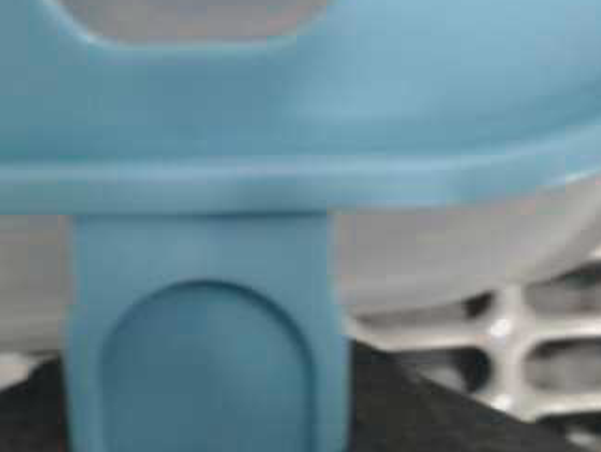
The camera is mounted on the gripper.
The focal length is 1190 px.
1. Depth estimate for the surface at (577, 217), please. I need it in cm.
10.9 centimetres
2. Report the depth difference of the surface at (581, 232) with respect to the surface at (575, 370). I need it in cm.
-9.6 centimetres
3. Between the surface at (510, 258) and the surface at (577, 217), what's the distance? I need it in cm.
0.7 centimetres
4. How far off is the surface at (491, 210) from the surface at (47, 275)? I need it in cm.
4.2 centimetres
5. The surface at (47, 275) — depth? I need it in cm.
11.1 centimetres
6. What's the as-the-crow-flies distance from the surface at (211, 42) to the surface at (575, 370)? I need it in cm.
11.7 centimetres
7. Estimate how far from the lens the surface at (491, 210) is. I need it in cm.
10.9 centimetres
